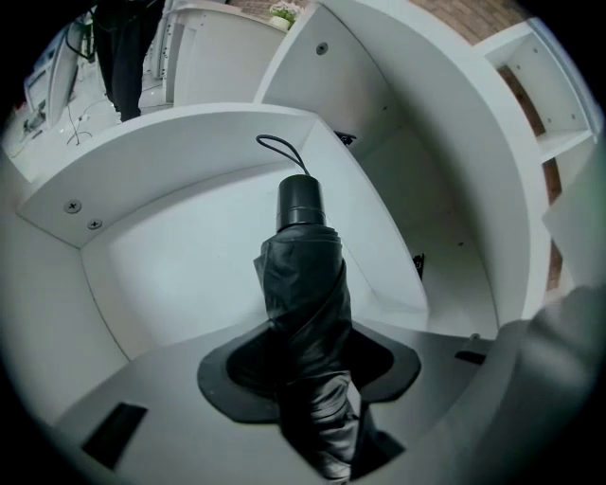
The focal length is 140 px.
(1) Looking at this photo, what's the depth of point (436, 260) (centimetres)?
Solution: roughly 31.5 centimetres
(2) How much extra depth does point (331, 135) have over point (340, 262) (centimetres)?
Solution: roughly 7.0 centimetres
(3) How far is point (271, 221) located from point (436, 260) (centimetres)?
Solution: roughly 44.0 centimetres
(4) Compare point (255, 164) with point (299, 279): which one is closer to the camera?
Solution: point (299, 279)
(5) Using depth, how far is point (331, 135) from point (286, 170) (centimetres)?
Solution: roughly 7.7 centimetres
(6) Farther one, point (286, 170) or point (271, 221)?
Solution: point (286, 170)
